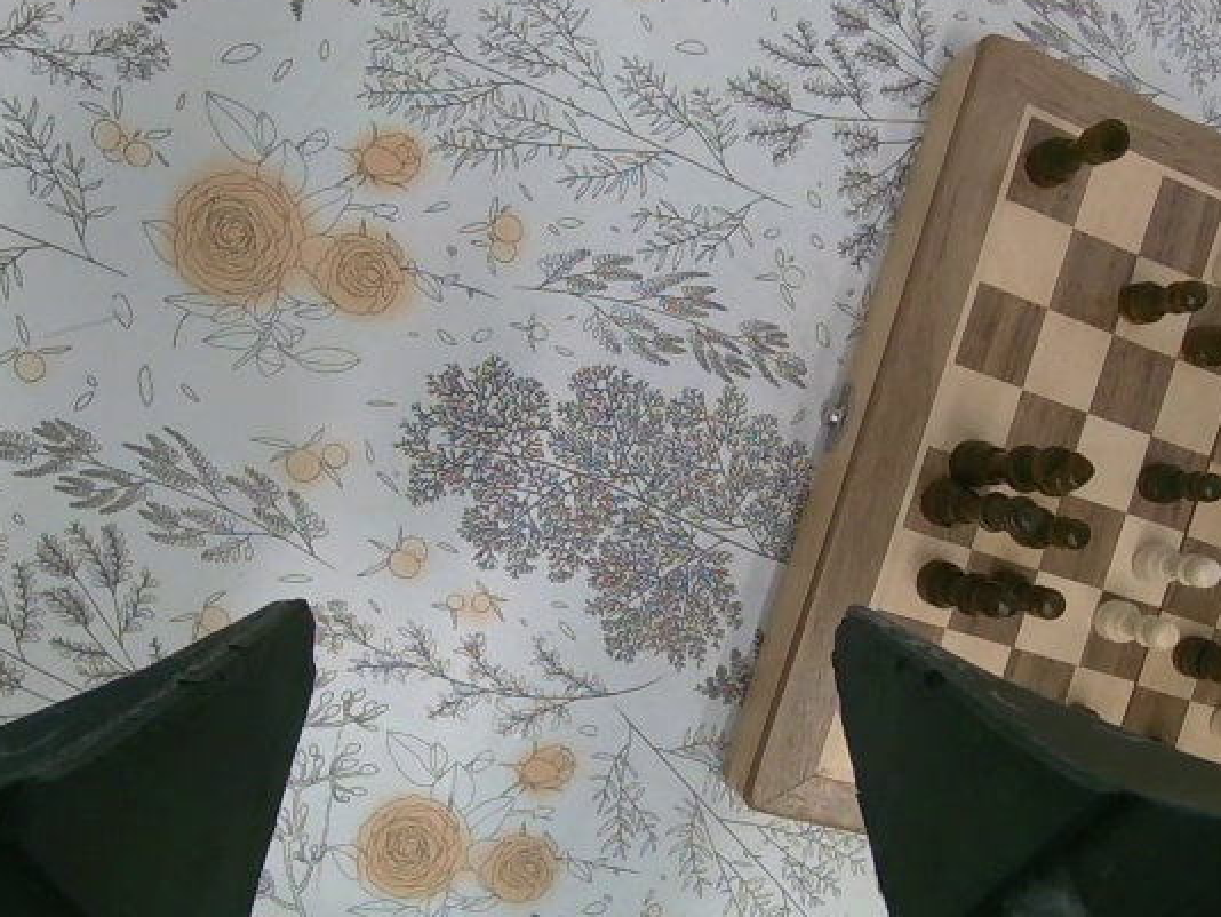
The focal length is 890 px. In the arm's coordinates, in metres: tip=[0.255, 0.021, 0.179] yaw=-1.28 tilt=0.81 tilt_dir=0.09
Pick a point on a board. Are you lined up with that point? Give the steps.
Board: pixel (995, 341)
Spot straight below the gripper: (474, 524)
Offset right in the image: about 0.185 m
Offset up in the image: about 0.068 m
Image right, in the arm's axes = (cos(yaw), sin(yaw)) = (cos(-1.28), sin(-1.28)) = (0.287, -0.958)
Image up, in the arm's axes = (-sin(yaw), cos(yaw)) = (0.958, 0.287)
Move = offset right * image right + offset up * image up = 0.185 * (0.287, -0.958) + 0.068 * (0.958, 0.287) = (0.118, -0.158) m
New position = tip + move = (0.255, 0.021) + (0.118, -0.158) = (0.373, -0.137) m
Distance to move = sqrt(0.118^2 + (-0.158)^2) = 0.197 m
Lined up (within 0.02 m)? 0.197 >= 0.02, so no
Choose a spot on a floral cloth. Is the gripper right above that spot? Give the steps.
Floral cloth: pixel (410, 289)
Spot straight below the gripper: (474, 524)
Offset right in the image: about -0.023 m
Offset up in the image: about 0.081 m
Image right, in the arm's axes = (cos(yaw), sin(yaw)) = (cos(-1.28), sin(-1.28)) = (0.287, -0.958)
Image up, in the arm's axes = (-sin(yaw), cos(yaw)) = (0.958, 0.287)
Move = offset right * image right + offset up * image up = -0.023 * (0.287, -0.958) + 0.081 * (0.958, 0.287) = (0.071, 0.045) m
New position = tip + move = (0.255, 0.021) + (0.071, 0.045) = (0.326, 0.066) m
Distance to move = sqrt(0.071^2 + 0.045^2) = 0.084 m
Lined up (within 0.02 m)? 0.084 >= 0.02, so no
